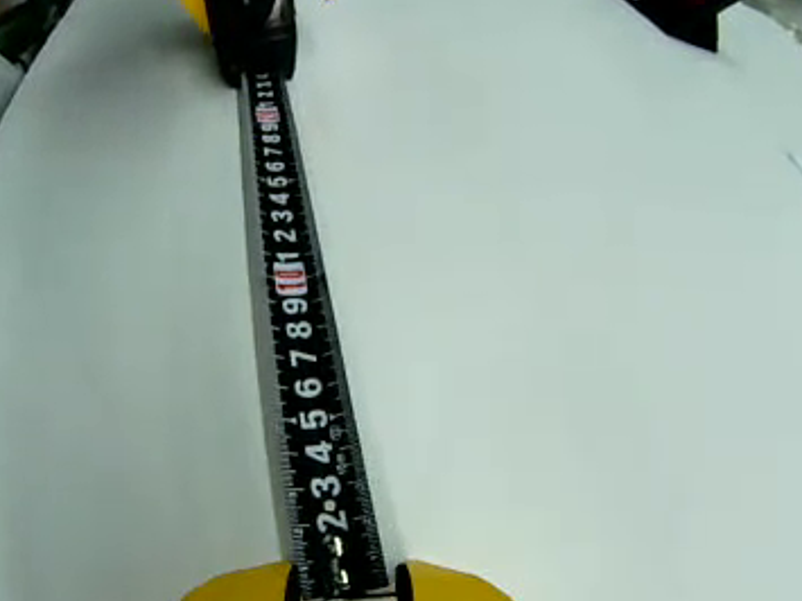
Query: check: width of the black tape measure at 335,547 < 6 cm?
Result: Yes
